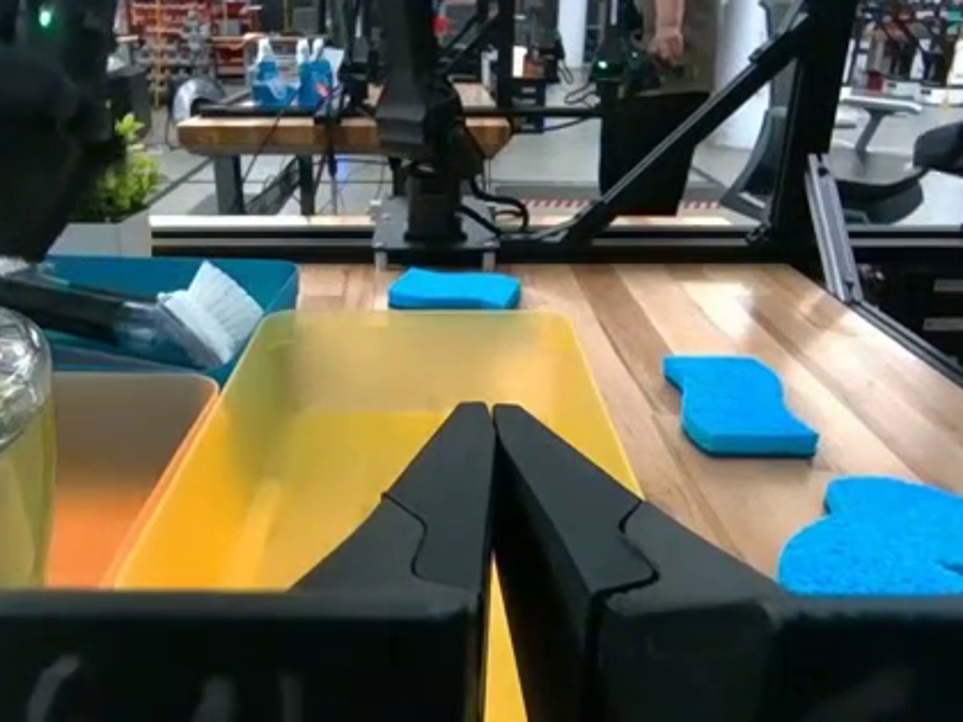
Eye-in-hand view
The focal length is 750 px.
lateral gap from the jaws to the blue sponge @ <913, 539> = 22 cm to the right.
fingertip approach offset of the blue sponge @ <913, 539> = 20 cm.
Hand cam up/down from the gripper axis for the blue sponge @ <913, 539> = Down.
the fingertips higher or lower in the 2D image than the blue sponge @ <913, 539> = Higher.
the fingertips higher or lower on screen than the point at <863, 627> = Higher.
